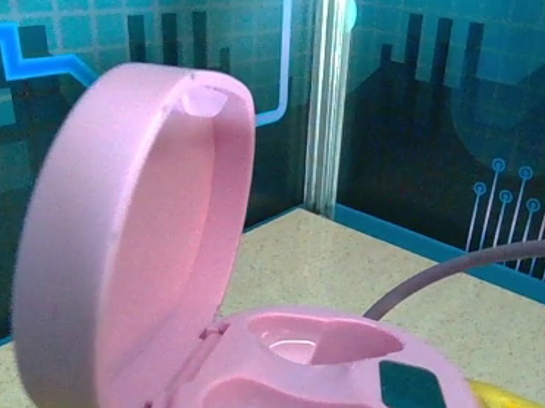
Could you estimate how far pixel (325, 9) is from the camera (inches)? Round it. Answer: About 31 inches
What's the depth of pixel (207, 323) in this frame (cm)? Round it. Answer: About 9 centimetres
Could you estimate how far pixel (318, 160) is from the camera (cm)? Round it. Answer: About 89 centimetres
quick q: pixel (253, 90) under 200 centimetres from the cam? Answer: Yes
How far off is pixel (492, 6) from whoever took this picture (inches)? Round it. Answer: About 26 inches
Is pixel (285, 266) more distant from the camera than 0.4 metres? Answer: Yes
